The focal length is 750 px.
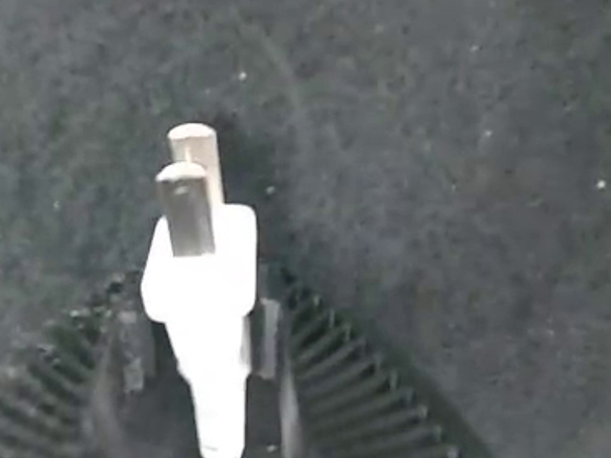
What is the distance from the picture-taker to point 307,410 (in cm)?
9.5

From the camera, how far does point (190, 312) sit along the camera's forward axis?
0.336ft

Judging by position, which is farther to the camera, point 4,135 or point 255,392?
point 255,392

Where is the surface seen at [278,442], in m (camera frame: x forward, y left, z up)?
(0.129, 0.005, -0.036)

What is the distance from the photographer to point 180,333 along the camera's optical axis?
0.343 ft

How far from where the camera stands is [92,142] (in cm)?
10.5

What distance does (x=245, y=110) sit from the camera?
4.25 inches

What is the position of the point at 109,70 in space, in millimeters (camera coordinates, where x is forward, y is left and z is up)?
(102, 27, 22)

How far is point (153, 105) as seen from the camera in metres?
0.10

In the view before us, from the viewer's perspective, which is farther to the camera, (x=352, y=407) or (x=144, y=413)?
(x=144, y=413)

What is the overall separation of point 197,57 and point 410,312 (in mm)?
54

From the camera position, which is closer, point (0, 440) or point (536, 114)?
point (0, 440)

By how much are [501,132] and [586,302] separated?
3.4cm

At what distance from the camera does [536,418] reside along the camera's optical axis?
0.14m

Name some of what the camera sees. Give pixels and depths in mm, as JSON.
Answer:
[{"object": "two-prong plug", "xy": [195, 280], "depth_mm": 103}]

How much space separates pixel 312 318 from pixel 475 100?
1.59 inches

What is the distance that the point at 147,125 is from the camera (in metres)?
0.11
